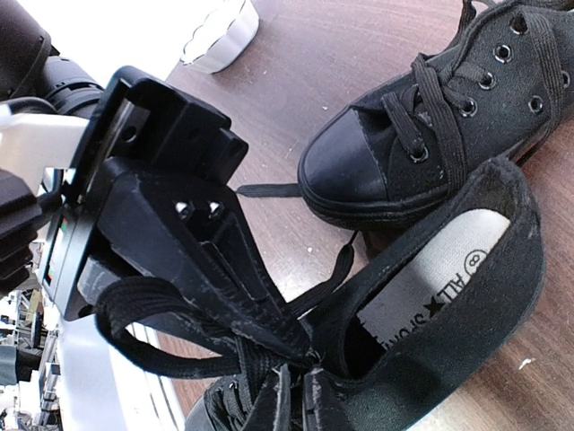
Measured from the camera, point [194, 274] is 3.3 inches away.
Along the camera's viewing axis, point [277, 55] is 12.5 inches out.
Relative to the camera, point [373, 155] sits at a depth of 5.5 inches.
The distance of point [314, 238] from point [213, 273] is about 4.9 inches.
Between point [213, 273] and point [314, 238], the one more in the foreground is point [213, 273].
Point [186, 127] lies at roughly 4.0 inches from the camera.
